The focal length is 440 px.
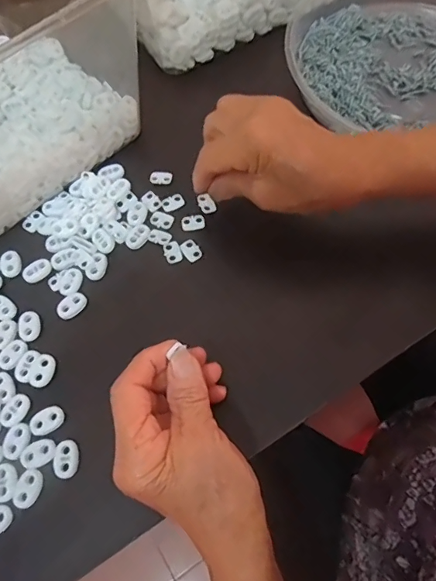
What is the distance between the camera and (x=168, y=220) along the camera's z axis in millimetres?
361

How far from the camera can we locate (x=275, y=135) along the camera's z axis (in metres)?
0.269

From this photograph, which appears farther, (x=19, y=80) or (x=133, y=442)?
(x=19, y=80)

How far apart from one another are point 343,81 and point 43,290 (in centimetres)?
32.4

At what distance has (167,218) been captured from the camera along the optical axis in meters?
0.362

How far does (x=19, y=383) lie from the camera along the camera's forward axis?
30.9cm

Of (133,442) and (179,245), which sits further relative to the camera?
(179,245)

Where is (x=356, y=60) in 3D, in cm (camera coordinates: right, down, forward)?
(13.3, -22.1, 41.7)

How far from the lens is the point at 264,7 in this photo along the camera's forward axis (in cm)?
41.6

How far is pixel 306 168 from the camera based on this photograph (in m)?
0.271

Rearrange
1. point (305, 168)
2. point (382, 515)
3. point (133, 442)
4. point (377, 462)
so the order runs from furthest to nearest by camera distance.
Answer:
point (377, 462)
point (382, 515)
point (305, 168)
point (133, 442)

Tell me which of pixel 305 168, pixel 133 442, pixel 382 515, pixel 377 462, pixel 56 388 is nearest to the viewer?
pixel 133 442

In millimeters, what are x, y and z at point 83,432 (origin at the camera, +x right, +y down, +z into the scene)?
(-91, 96, 298)

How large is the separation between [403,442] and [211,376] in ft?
0.699

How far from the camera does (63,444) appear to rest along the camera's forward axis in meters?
0.290

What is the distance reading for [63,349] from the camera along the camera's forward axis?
31.8 cm

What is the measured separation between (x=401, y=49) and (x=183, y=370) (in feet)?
1.280

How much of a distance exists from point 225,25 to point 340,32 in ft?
0.392

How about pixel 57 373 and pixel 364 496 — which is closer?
pixel 57 373

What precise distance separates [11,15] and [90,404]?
1.404 feet

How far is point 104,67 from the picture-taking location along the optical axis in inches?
15.91

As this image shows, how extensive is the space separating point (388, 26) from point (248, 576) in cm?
49.0

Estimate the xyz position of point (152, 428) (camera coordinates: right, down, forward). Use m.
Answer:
(-0.035, 0.073, 0.234)
